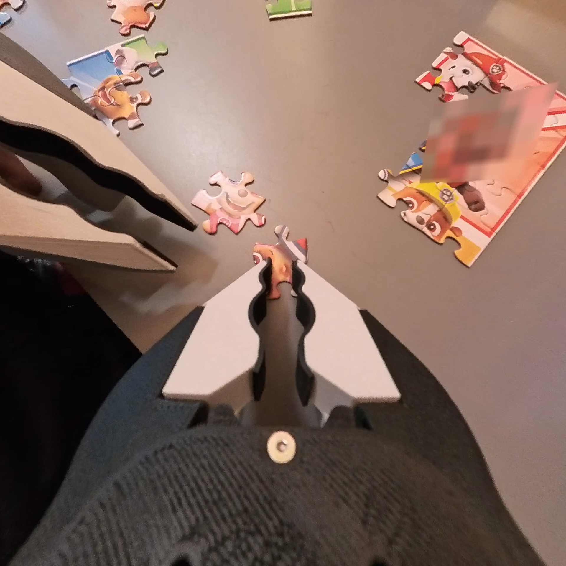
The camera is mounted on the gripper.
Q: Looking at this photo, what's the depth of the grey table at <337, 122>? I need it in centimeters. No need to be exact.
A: About 18 cm.
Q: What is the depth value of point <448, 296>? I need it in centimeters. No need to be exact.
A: About 15 cm.
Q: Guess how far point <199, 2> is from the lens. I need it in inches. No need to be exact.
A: About 8 in.
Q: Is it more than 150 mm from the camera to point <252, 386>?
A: No.
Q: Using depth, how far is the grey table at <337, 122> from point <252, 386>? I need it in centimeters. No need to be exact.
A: About 19 cm.
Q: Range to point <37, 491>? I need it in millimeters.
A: About 139 mm.
